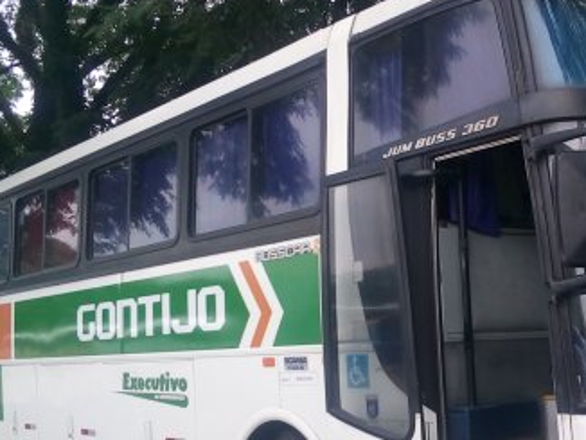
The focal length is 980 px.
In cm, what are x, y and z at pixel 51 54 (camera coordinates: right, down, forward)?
(-458, -313, 1959)

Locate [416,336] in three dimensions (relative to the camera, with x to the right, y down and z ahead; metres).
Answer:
(0.67, 0.63, 5.25)

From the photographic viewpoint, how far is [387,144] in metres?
5.68

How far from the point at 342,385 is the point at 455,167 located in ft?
4.81

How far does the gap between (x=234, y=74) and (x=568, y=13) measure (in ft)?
9.50

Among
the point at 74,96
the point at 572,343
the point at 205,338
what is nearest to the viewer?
the point at 572,343

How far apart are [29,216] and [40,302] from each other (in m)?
1.02

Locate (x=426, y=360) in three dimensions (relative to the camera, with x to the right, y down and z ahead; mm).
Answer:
(726, 761, 5247)

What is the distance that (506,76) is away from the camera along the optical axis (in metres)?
4.94

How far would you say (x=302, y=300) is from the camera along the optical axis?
6245mm

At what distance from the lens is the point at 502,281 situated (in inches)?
232

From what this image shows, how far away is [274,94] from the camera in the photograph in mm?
6808

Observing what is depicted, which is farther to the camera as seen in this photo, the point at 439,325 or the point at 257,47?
the point at 257,47

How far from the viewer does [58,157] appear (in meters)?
9.95

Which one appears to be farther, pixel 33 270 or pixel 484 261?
pixel 33 270

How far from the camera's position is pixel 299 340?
627 centimetres

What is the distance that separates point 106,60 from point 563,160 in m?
15.0

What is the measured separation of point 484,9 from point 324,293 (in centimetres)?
191

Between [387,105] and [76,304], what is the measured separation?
14.6ft

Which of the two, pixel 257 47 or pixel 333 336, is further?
pixel 257 47

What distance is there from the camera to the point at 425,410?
5.20 metres

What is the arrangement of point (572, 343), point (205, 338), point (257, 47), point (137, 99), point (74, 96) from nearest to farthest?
point (572, 343) → point (205, 338) → point (257, 47) → point (137, 99) → point (74, 96)

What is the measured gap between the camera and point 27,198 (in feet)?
34.4
